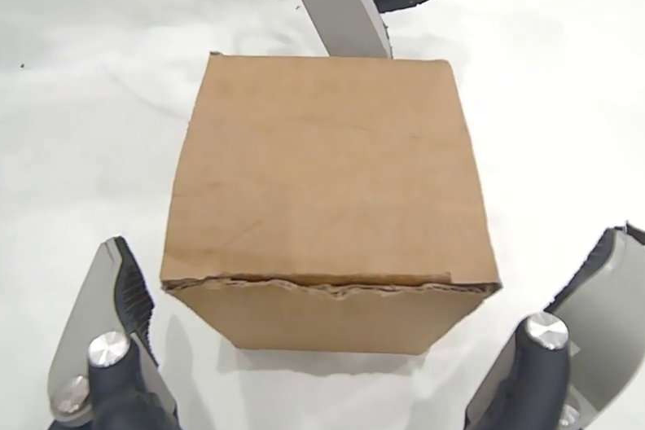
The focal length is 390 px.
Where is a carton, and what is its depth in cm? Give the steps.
Pixel: (333, 182)
Opposite edges: (171, 198), (484, 209)
Apparent size = √((484 - 171)² + (209 - 198)²) = 313 px
Actual size ≈ 7.1 cm
Distance = focal length · actual size / apparent size = 390 · 7.1 / 313 = 8.8 cm
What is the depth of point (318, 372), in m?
0.162
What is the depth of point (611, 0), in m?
0.284
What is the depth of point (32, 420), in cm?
15.3
